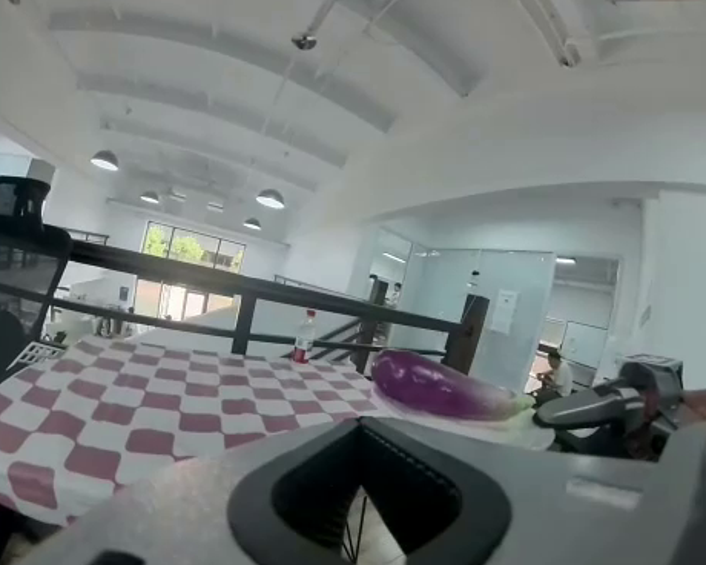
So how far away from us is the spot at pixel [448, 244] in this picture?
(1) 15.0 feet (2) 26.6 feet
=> 1
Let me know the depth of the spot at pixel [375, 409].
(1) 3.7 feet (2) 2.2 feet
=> 2
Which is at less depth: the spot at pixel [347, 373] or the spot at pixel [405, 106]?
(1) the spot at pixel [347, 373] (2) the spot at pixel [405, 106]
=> 1
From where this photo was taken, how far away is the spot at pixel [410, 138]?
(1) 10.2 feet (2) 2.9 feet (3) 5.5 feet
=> 1
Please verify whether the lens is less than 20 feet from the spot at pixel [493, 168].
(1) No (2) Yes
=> 2
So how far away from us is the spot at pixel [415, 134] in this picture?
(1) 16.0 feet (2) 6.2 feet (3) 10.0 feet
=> 3
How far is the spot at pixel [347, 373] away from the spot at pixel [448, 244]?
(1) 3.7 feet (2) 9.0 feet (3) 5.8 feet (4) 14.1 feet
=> 4
